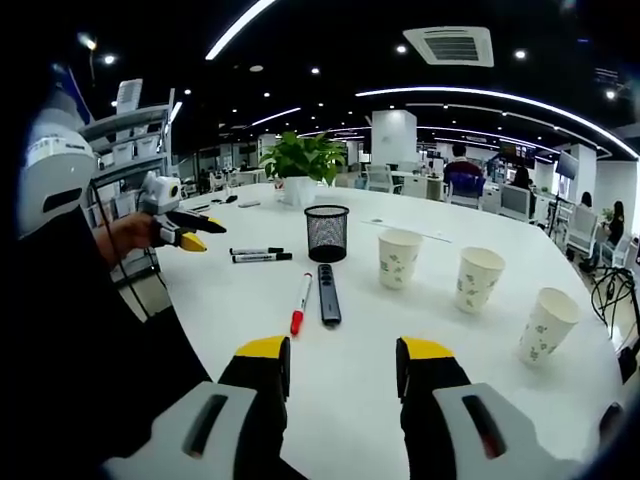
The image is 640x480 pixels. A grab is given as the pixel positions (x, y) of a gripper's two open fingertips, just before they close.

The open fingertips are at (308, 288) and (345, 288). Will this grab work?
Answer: No

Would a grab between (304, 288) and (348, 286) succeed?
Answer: No

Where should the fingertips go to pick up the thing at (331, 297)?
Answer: [[313, 292], [341, 292]]

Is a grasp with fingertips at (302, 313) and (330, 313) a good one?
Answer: No

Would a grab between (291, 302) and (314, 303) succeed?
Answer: Yes

